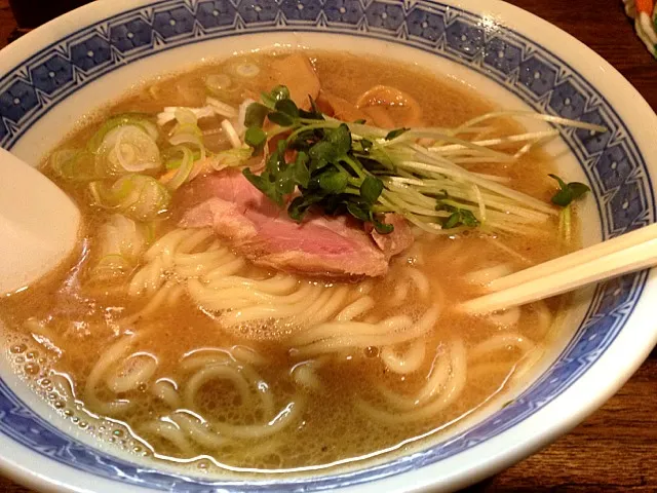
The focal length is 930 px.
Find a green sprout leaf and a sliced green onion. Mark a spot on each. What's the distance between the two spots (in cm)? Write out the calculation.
Green sprout leaf: at (568, 191), depth ≈ 26.5 cm
Sliced green onion: at (132, 196), depth ≈ 28.0 cm
Gap in the image plane ≈ 12.7 cm
Depth gap = 28.0 - 26.5 = 1.5 cm
Distance = √(gap in the image plane² + depth gap²) = √(12.7² + 1.5²) = 12.8 cm
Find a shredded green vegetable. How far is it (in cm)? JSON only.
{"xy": [391, 169], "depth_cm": 26.8}
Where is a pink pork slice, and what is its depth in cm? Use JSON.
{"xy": [287, 234], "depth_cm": 26.5}
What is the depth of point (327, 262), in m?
0.261
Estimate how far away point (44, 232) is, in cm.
26.5
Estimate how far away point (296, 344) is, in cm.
25.2
